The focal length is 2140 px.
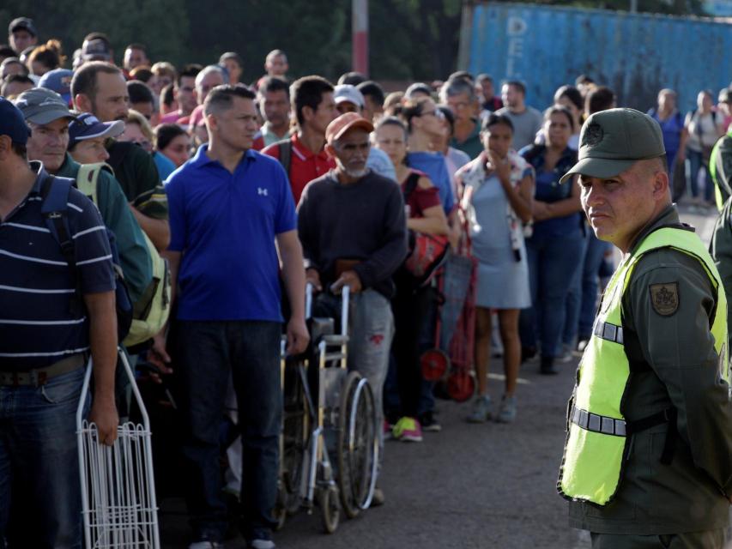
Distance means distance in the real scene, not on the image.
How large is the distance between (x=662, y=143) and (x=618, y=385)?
71cm

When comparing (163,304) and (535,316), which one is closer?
(163,304)

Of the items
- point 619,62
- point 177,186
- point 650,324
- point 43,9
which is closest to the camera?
point 650,324

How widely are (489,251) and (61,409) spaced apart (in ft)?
27.2

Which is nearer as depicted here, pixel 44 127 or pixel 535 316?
pixel 44 127

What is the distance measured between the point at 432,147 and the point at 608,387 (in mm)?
10437

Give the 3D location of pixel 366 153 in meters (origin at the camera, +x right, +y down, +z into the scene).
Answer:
(0.00, -0.66, 11.80)

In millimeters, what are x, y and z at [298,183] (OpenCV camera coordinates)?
(-406, -547, 12835)

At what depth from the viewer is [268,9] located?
6584cm

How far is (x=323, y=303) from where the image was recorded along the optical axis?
11.6 metres

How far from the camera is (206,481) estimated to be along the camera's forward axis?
33.2ft

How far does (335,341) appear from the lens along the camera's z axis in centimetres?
1106

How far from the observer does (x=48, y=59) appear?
17.9 metres

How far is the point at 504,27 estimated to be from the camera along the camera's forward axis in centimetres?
4283

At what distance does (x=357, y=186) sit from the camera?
11.9m

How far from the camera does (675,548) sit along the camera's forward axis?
5539mm

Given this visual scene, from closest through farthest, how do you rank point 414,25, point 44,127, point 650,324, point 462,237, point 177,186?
1. point 650,324
2. point 44,127
3. point 177,186
4. point 462,237
5. point 414,25

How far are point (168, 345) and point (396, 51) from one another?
201 ft

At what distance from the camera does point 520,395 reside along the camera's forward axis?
1629cm

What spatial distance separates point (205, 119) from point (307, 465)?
6.19ft

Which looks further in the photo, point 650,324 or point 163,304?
point 163,304

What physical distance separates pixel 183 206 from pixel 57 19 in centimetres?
5051

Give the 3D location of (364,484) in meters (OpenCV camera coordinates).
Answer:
(-0.01, 1.12, 11.40)
